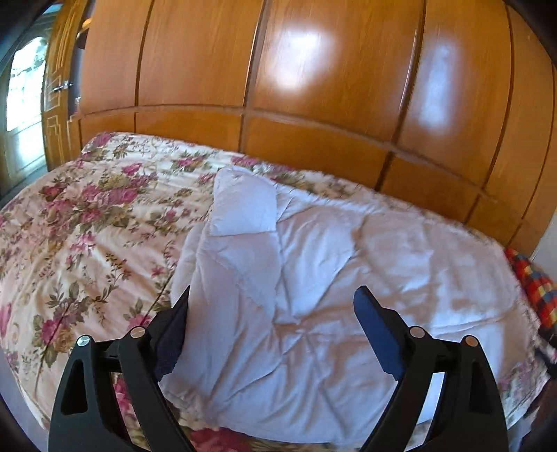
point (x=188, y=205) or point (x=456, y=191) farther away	point (x=456, y=191)
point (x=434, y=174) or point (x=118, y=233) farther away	point (x=434, y=174)
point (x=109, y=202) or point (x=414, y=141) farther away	point (x=414, y=141)
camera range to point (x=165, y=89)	0.46 meters
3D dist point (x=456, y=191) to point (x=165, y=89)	0.93 meters
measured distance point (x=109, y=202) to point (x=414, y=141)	0.71 meters
